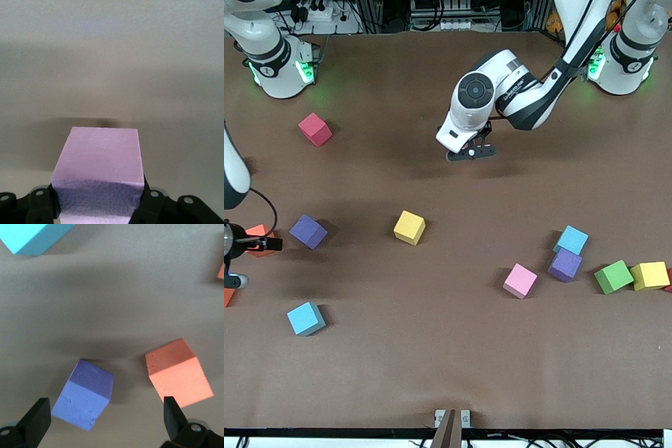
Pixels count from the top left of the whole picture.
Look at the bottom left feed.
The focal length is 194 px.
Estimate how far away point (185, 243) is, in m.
0.233
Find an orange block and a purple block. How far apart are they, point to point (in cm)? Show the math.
Orange block: pixel (179, 373), depth ≈ 22.5 cm
Purple block: pixel (83, 396), depth ≈ 24.7 cm
Offset in the image plane ≈ 12.1 cm
Depth offset = 24.7 - 22.5 = 2.2 cm
Straight-line distance = √(offset in the image plane² + depth offset²) = √(12.1² + 2.2²) = 12.3 cm
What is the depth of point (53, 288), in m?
0.260
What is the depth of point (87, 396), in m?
0.246
